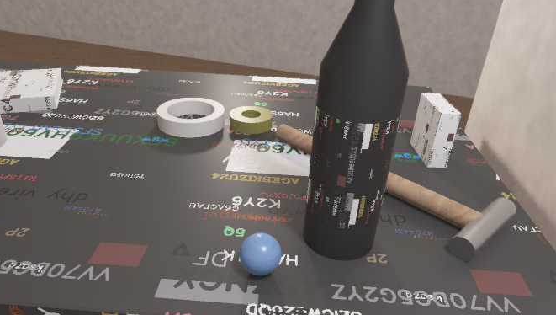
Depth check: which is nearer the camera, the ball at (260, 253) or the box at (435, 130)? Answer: ball
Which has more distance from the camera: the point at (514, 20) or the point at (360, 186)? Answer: point at (514, 20)
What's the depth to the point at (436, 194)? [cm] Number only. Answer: 51.0
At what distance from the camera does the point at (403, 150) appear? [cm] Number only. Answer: 66.4
